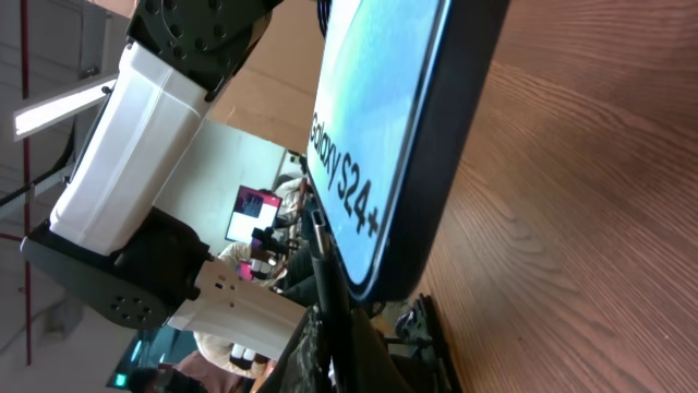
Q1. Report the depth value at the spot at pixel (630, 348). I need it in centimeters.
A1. 27.9 centimeters.

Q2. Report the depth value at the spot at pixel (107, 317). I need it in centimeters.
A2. 31.3 centimeters.

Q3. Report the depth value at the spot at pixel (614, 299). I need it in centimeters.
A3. 30.3 centimeters.

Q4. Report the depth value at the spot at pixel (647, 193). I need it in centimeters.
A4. 30.4 centimeters.

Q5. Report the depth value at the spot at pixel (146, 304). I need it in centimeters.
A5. 30.6 centimeters.

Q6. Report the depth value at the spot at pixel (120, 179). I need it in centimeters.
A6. 25.7 centimeters.

